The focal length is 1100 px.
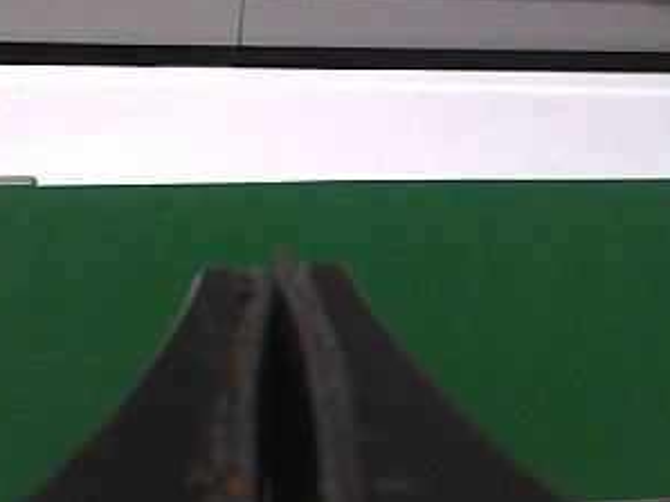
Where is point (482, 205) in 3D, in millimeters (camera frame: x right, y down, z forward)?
(59, -18, 452)

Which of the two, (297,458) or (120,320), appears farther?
(120,320)

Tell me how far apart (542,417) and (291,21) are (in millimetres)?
310

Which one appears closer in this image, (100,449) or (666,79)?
(100,449)

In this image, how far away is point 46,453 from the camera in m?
0.342

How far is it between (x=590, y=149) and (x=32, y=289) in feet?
1.090

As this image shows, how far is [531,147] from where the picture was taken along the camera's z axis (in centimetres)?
60.0

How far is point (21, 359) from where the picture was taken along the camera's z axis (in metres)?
0.367

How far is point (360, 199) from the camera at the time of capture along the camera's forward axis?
0.446 meters

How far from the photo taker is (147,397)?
9.2 centimetres

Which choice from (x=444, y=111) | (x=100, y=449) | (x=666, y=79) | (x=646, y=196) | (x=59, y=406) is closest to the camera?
(x=100, y=449)

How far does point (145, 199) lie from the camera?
43.0cm

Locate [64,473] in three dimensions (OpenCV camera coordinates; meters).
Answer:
(-0.019, 0.015, 0.078)

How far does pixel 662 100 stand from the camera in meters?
0.649

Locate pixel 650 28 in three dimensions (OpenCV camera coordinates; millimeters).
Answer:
(187, -132, 655)

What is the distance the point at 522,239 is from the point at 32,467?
204 millimetres

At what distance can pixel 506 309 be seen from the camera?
41.2 centimetres

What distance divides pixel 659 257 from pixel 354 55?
0.253 metres

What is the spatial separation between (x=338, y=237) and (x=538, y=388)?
0.093 m

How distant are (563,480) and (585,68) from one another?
35.9 centimetres

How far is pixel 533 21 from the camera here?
0.637 metres

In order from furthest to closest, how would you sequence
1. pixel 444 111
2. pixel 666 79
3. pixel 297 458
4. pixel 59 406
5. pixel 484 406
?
pixel 666 79 > pixel 444 111 > pixel 484 406 > pixel 59 406 > pixel 297 458
